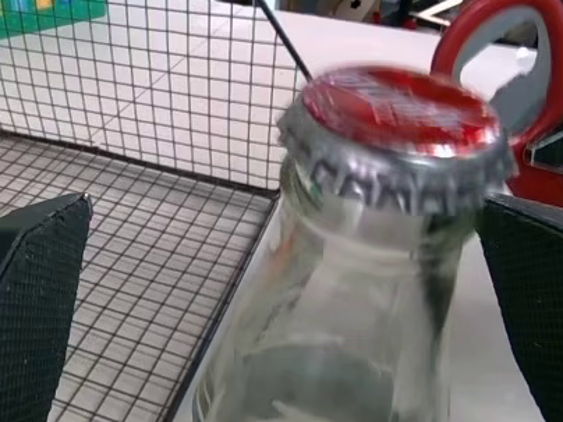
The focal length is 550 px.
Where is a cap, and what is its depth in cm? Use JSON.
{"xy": [383, 137], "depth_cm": 8.1}
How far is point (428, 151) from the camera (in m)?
0.079
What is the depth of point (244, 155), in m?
0.386
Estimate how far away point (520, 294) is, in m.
0.083
